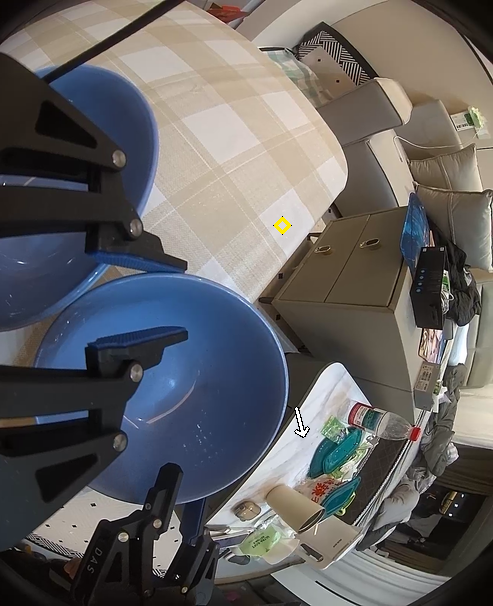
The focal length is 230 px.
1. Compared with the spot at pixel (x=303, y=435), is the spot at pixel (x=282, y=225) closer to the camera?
yes
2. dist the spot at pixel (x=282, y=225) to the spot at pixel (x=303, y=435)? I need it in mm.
Roughly 441 millimeters in a straight line.
